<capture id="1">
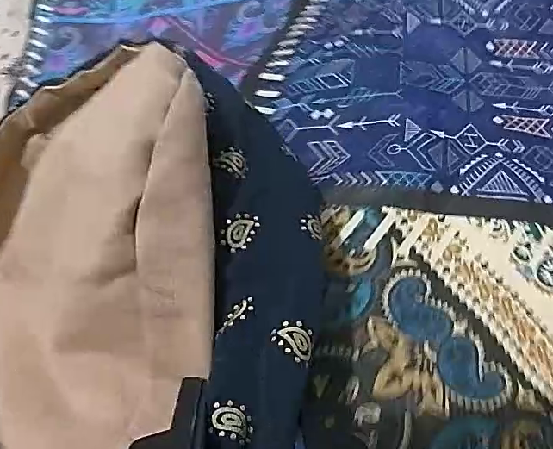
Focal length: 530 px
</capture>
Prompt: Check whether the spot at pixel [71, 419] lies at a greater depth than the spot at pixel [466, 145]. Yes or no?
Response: no

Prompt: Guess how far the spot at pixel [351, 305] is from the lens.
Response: Roughly 14.8 cm.

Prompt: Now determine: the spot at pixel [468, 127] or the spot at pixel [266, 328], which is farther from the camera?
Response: The spot at pixel [468, 127] lies farther out.

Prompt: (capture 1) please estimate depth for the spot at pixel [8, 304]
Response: Its depth is about 18.1 cm.

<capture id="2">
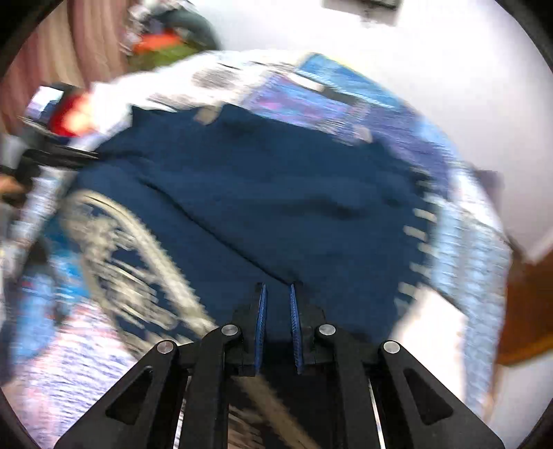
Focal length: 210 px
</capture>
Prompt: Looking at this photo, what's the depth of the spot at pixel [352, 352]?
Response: Maybe 6.1 cm.

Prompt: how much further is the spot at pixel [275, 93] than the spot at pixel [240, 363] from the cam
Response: Estimated 30.7 cm.

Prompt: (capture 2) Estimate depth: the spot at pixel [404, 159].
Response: Depth: 24.2 cm.

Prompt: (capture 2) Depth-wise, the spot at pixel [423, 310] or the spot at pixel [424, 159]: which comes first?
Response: It looks like the spot at pixel [423, 310] is nearer.

